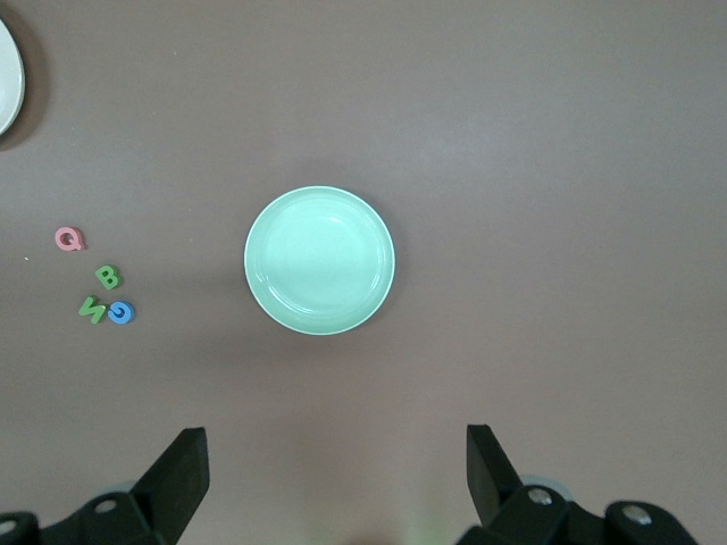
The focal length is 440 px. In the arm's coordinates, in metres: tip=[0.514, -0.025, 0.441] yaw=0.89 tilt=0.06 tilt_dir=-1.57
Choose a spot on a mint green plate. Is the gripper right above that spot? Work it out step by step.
Mint green plate: at (319, 249)
Going straight down, the gripper lands at: (369, 269)
Gap right in the image: about -0.067 m
Gap up in the image: about 0.028 m
Image right, in the arm's axes = (cos(yaw), sin(yaw)) = (cos(0.89), sin(0.89)) = (0.629, 0.777)
Image up, in the arm's axes = (-sin(yaw), cos(yaw)) = (-0.777, 0.629)
Move = gap right * image right + gap up * image up = -0.067 * (0.629, 0.777) + 0.028 * (-0.777, 0.629) = (-0.064, -0.034) m
New position = tip + move = (0.514, -0.025) + (-0.064, -0.034) = (0.450, -0.059) m
Length of the move = sqrt((-0.064)^2 + (-0.034)^2) = 0.072 m
Lined up (within 0.02 m)? 0.072 >= 0.02, so no
